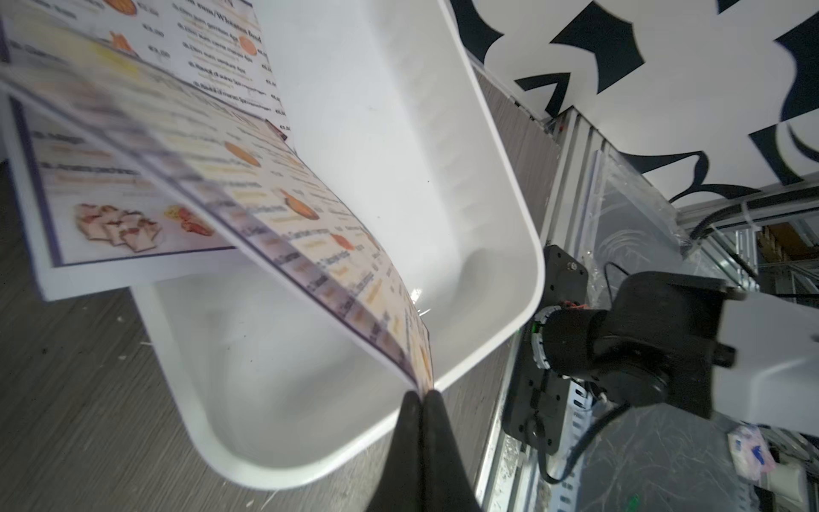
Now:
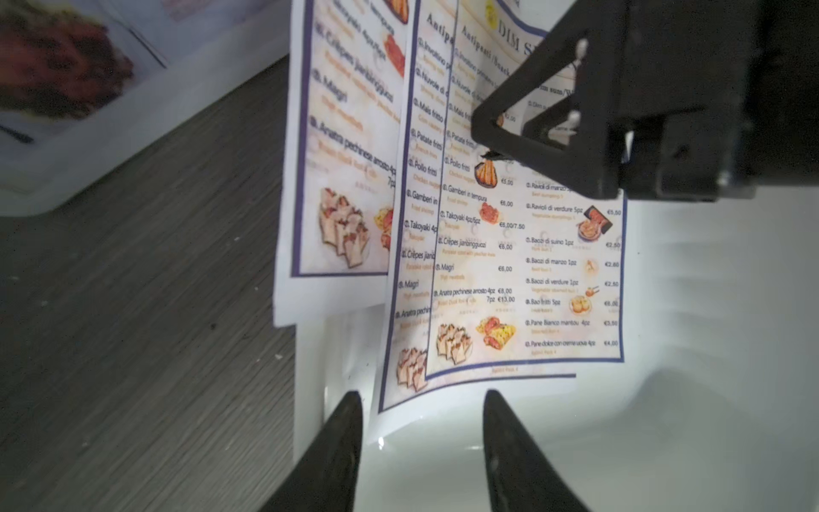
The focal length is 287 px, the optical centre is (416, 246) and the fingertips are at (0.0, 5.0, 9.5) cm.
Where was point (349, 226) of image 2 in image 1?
[125, 224]
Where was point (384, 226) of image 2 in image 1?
[182, 217]
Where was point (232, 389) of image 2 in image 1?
[79, 396]
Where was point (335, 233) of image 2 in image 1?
[104, 231]
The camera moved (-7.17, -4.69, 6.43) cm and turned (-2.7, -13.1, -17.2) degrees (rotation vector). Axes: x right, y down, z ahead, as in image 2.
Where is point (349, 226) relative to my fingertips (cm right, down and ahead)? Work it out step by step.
Same point in image 1: (125, 224)
Lens distortion: small
Without the rotation = (125, 224) rotated by (2.7, 13.1, 17.2) degrees = (249, 152)
Disparity in x = 249 − 349 = -100 px
Pixels from centre = 249 − 416 = -167 px
Depth = (focal length × move right − pixels from centre × move ahead) / disparity = (287 × (-7.17) − (-167) × 6.43) / (-100) = (-2057.79 − (-1073.81)) / (-100) = -983.98 / (-100) = 9.8 cm
Right of the camera = (x − centre x) × depth / focal length = (349 − 416) × 9.8 / 287 = -2.3 cm
Down from the camera = (y − centre y) × depth / focal length = (226 − 246) × 9.8 / 287 = -0.7 cm
Offset = (right, down, depth) − fingertips = (-2.3, -0.7, 9.8) − (0.0, 5.0, 9.5) = (-2.3, -5.7, 0.3) cm
If I closed now, would that point be between the fingertips? no
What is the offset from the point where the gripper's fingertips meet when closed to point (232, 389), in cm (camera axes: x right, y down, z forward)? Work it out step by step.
Same point in image 1: (79, 396)
Lens distortion: small
Without the rotation = (79, 396) rotated by (2.7, 13.1, 17.2) degrees = (187, 277)
Disparity in y = 277 − 389 = -112 px
Pixels from centre = 277 − 246 = 31 px
Depth = (focal length × move down − pixels from centre × move ahead) / disparity = (287 × (-4.69) − 31 × 6.43) / (-112) = (-1346.03 − 199.33) / (-112) = -1545.36 / (-112) = 13.8 cm
Right of the camera ≈ -8.9 cm
Down from the camera ≈ 6.5 cm
Offset = (right, down, depth) − fingertips = (-8.9, 6.5, 13.8) − (0.0, 5.0, 9.5) = (-8.9, 1.5, 4.3) cm
If I closed now, would that point be between the fingertips? no
